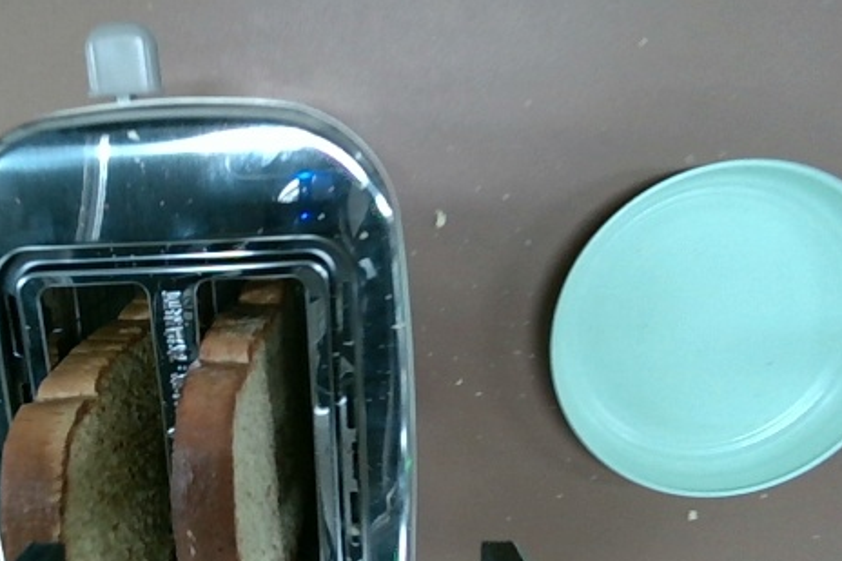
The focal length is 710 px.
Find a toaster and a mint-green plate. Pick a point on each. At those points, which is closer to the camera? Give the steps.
Toaster: pixel (171, 202), depth ≈ 22.1 cm
Mint-green plate: pixel (723, 324), depth ≈ 41.1 cm
Comparison: 22.1 < 41.1
Answer: toaster
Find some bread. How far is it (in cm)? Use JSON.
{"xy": [86, 474], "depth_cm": 22.0}
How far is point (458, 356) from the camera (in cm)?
42.5
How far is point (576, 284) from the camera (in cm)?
39.4
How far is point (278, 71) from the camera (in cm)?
38.8
